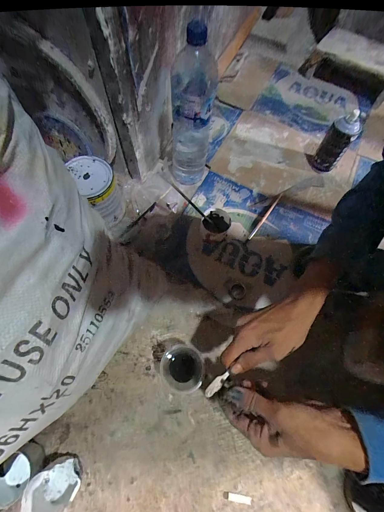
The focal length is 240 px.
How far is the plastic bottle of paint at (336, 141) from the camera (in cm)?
61.9
